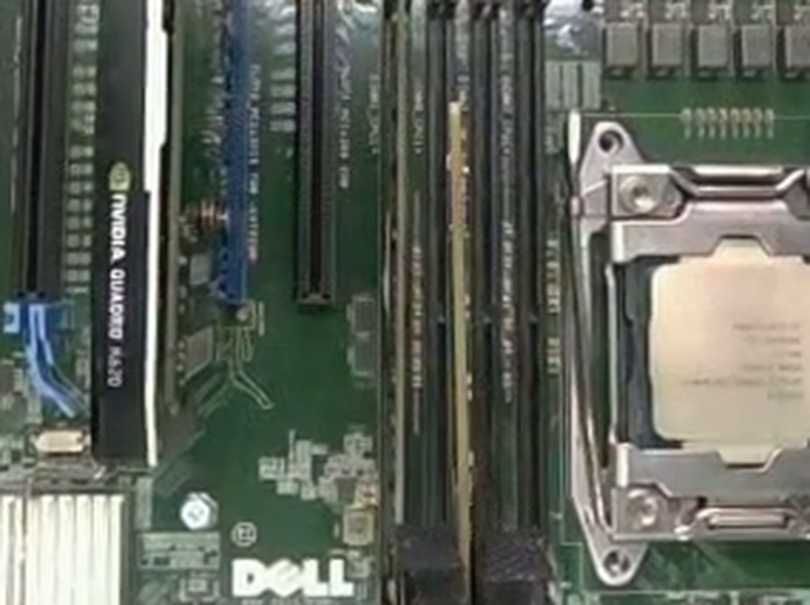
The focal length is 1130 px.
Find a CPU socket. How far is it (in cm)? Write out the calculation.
Location: (737, 401)
Endpoints: (738, 167), (743, 539)
Size in pixels = sqrt((743 - 738)**2 + (539 - 167)**2) = 372 px
True size ~ 8.3 cm
Depth = focal length * true size / size in pixels = 1130 * 8.3 / 372 = 25.2 cm
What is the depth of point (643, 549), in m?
0.249
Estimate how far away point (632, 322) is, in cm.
25.3
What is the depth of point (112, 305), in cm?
18.4
